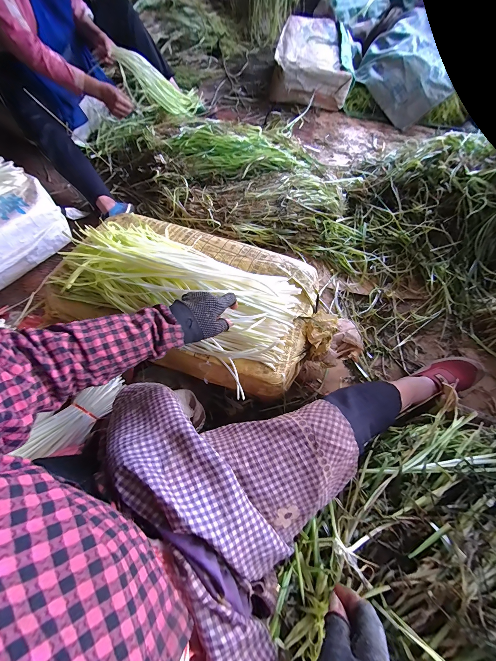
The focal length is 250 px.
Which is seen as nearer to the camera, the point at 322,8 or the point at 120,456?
the point at 120,456

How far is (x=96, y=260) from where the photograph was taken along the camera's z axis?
1.763ft

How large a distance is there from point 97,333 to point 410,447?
1.949 ft

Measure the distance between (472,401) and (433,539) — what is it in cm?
37.6

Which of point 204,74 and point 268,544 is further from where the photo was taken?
point 204,74

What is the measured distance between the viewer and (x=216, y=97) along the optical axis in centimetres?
127.4

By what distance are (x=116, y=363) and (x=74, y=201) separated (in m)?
0.994

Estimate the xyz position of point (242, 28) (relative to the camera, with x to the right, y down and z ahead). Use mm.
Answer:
(-35, -1787, 1484)

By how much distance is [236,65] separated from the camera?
55.71 inches

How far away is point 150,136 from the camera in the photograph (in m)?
0.951

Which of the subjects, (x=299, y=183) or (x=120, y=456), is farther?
(x=299, y=183)

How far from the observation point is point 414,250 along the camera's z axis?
810 mm

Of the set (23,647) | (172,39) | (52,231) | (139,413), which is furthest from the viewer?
(172,39)

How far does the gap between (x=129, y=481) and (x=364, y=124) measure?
1.639 m

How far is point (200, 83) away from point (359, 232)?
1256 millimetres

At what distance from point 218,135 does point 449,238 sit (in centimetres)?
87.2

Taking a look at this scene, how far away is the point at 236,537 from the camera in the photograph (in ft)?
0.960

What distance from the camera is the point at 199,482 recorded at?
312 millimetres

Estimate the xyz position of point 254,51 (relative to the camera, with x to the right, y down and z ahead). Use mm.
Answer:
(39, -1658, 1491)

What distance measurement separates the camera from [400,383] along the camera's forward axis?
1.846 ft

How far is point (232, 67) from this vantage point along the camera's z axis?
1.400 meters

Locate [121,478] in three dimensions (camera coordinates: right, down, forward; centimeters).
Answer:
(-15.5, 18.2, 30.9)

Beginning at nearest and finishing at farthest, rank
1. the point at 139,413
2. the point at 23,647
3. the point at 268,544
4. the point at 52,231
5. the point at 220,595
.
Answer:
the point at 23,647, the point at 220,595, the point at 268,544, the point at 139,413, the point at 52,231
